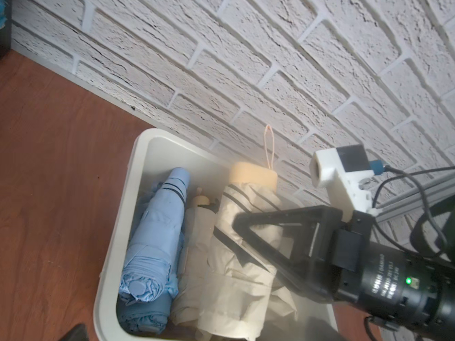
**Should you shift left or right to be lined up with the light-blue folded umbrella at (154, 243)?**
left

**How far should I advance the hand so its fingertips are level with the light-blue folded umbrella at (154, 243)? Use meters. Leave out the unit.**
0.109

